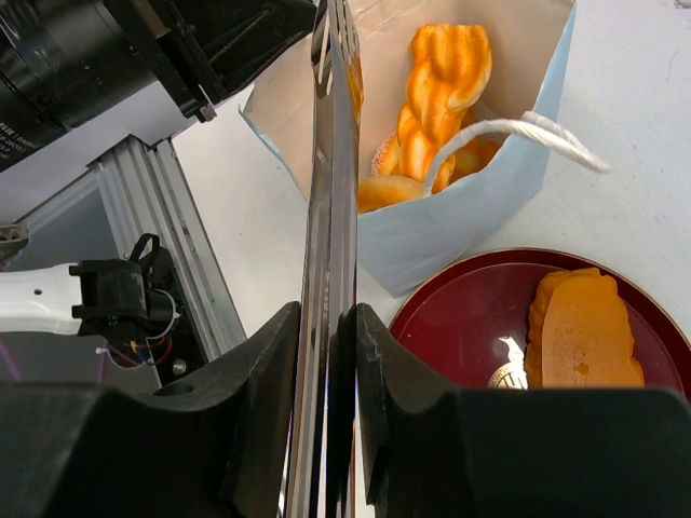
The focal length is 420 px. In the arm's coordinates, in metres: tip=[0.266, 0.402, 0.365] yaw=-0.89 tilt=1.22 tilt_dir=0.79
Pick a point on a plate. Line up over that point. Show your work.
Plate: at (464, 323)
Where the gripper would land: (327, 312)
Offset right in the picture: about 0.040 m
Offset up in the picture: about 0.054 m, ignoring height (the point only appears below the landing spot because of the viewpoint)
Picture right, in the arm's axes = (cos(yaw), sin(yaw)) = (cos(-0.89), sin(-0.89)) = (0.629, -0.777)
Picture up, in the arm's axes = (-sin(yaw), cos(yaw)) = (0.777, 0.629)
Move = offset right * picture right + offset up * picture up = 0.040 * (0.629, -0.777) + 0.054 * (0.777, 0.629) = (0.067, 0.003) m
New position = tip + move = (0.266, 0.402) + (0.067, 0.003) = (0.333, 0.405) m
Distance to move = sqrt(0.067^2 + 0.003^2) = 0.067 m
Lined up already (within 0.02 m)? 0.067 >= 0.02, so no
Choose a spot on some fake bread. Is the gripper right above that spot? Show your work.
Fake bread: at (579, 335)
Where the gripper would land: (327, 312)
Offset right in the picture: about 0.143 m
Offset up in the picture: about 0.031 m, ignoring height (the point only appears below the landing spot because of the viewpoint)
Picture right, in the arm's axes = (cos(yaw), sin(yaw)) = (cos(-0.89), sin(-0.89)) = (0.629, -0.777)
Picture up, in the arm's axes = (-sin(yaw), cos(yaw)) = (0.777, 0.629)
Move = offset right * picture right + offset up * picture up = 0.143 * (0.629, -0.777) + 0.031 * (0.777, 0.629) = (0.114, -0.092) m
New position = tip + move = (0.266, 0.402) + (0.114, -0.092) = (0.380, 0.310) m
Distance to move = sqrt(0.114^2 + (-0.092)^2) = 0.146 m
Lined up (within 0.02 m)? 0.146 >= 0.02, so no
